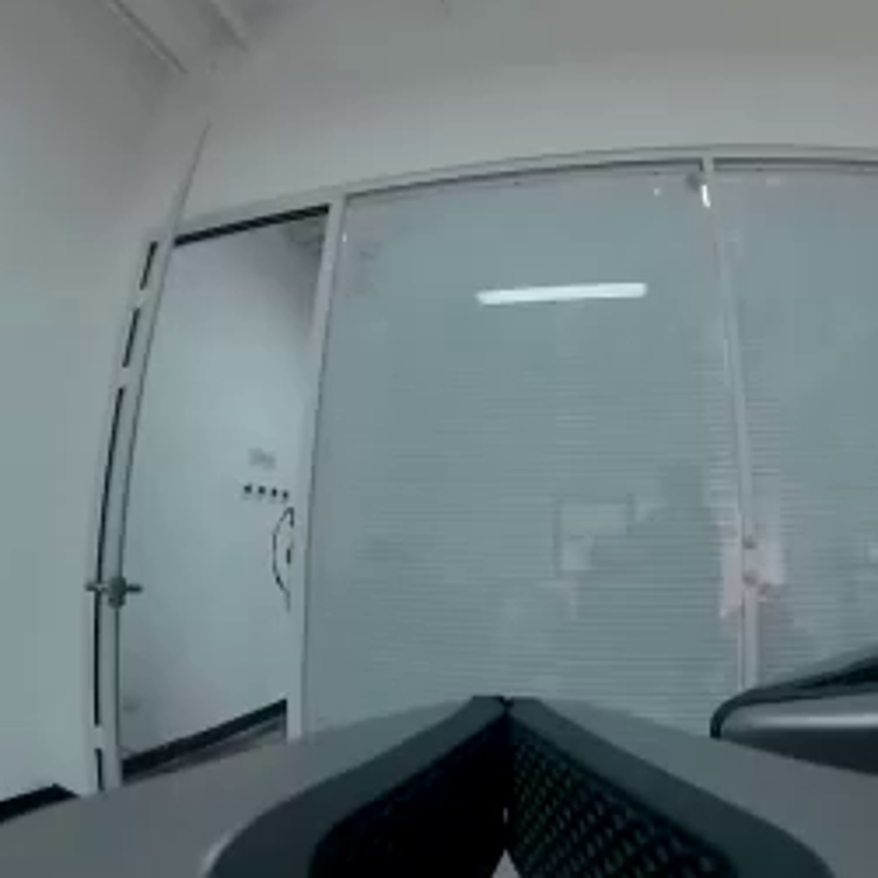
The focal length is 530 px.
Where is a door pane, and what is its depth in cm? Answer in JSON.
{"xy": [526, 498], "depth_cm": 133.2}
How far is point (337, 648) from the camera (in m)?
1.376
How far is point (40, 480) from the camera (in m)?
1.471
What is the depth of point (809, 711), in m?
0.106
